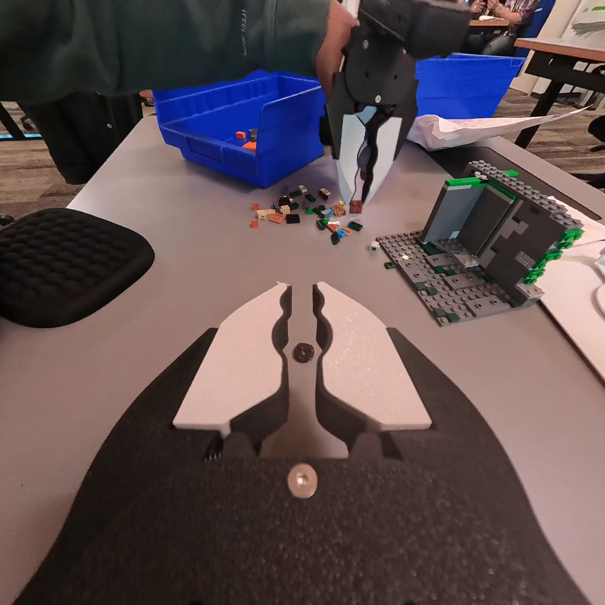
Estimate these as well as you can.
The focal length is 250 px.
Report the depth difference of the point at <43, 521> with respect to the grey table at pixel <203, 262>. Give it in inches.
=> -5.3
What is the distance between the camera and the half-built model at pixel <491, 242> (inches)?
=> 9.6
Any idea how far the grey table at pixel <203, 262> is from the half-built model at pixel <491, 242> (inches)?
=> 11.3
